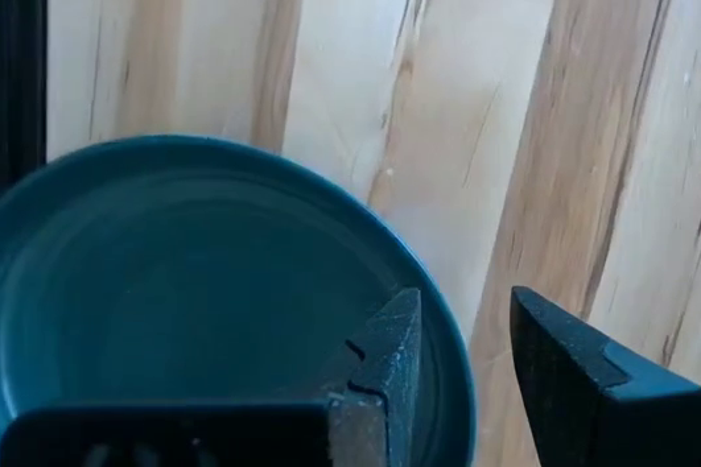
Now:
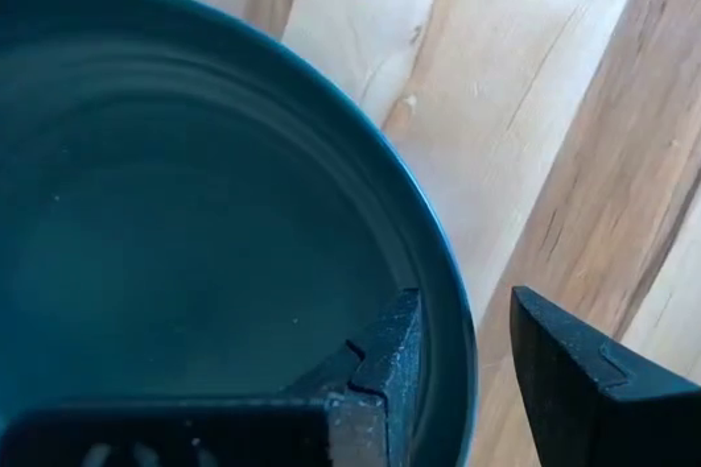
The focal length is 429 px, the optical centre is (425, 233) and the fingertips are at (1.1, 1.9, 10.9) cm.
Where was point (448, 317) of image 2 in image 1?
[445, 338]
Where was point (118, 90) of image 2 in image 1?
[165, 202]
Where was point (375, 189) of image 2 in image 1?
[373, 244]
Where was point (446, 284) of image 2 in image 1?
[436, 311]
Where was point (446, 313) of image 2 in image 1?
[442, 330]
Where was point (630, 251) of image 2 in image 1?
[578, 255]
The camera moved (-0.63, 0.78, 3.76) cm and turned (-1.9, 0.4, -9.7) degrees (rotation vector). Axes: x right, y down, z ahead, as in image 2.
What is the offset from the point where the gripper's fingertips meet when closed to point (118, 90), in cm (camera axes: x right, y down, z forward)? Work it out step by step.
Same point in image 1: (165, 202)
Lens distortion: small
Without the rotation = (165, 202) rotated by (1.9, -0.4, 9.7) degrees = (170, 143)
Shift in y = 143 − 90 = 53 px
Pixels from centre = 143 − 233 = -90 px
Depth = (focal length × move down − pixels from centre × move ahead) / shift = (429 × 0.78 − (-90) × 3.76) / 53 = (334.62 − (-338.4)) / 53 = 673.02 / 53 = 12.7 cm
Right of the camera = (x − centre x) × depth / focal length = (118 − 425) × 12.7 / 429 = -9.1 cm
Down from the camera = (y − centre y) × depth / focal length = (90 − 233) × 12.7 / 429 = -4.2 cm
Offset = (right, down, depth) − fingertips = (-9.1, -4.2, 12.7) − (1.1, 1.9, 10.9) = (-10.2, -6.1, 1.8) cm
Between the fingers? no
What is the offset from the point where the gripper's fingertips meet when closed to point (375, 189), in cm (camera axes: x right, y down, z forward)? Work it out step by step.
Same point in image 1: (373, 244)
Lens distortion: small
Without the rotation = (373, 244) rotated by (1.9, -0.4, 9.7) degrees = (370, 221)
Shift in y = 221 − 189 = 32 px
Pixels from centre = 221 − 233 = -12 px
Depth = (focal length × move down − pixels from centre × move ahead) / shift = (429 × 0.78 − (-12) × 3.76) / 32 = (334.62 − (-45.12)) / 32 = 379.74 / 32 = 11.9 cm
Right of the camera = (x − centre x) × depth / focal length = (375 − 425) × 11.9 / 429 = -1.4 cm
Down from the camera = (y − centre y) × depth / focal length = (189 − 233) × 11.9 / 429 = -1.2 cm
Offset = (right, down, depth) − fingertips = (-1.4, -1.2, 11.9) − (1.1, 1.9, 10.9) = (-2.5, -3.1, 1.0) cm
Between the fingers? no
